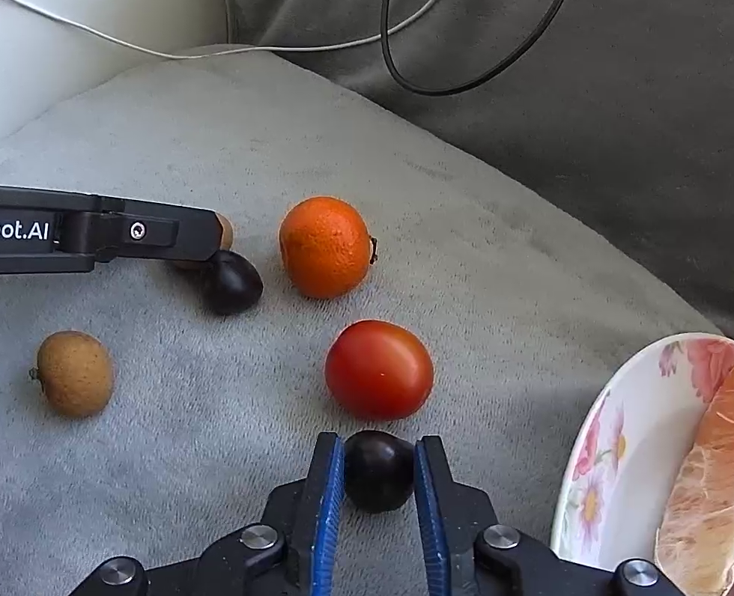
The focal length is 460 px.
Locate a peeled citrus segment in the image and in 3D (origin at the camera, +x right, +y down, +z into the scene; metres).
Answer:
(719, 474), at (0.119, 0.057, 0.113)

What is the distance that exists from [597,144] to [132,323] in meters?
0.235

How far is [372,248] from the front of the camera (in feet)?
0.597

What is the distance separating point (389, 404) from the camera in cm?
13.5

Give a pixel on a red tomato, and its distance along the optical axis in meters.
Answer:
(380, 369), 0.134 meters

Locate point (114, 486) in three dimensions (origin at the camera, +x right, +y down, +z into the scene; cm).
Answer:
(-8.0, 5.8, 12.1)

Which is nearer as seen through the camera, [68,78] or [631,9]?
[631,9]

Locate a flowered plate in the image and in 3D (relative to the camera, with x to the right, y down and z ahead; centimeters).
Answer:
(633,414), at (8.7, 3.7, 12.9)

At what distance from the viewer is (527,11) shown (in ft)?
0.635

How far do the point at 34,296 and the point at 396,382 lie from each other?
15.4 cm

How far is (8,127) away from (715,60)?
415mm

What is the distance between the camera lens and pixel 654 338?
178 mm

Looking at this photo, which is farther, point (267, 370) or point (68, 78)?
point (68, 78)

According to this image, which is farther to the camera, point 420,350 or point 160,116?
point 160,116

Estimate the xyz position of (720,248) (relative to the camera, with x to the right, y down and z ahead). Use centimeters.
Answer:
(18.8, -3.1, 19.2)

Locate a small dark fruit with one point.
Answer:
[378, 485]

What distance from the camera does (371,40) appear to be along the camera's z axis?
10.59 inches

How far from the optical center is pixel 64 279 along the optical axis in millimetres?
165

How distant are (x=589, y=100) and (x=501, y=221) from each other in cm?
8.3

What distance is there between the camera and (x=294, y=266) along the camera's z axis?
163 millimetres

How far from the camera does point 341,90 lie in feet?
0.896
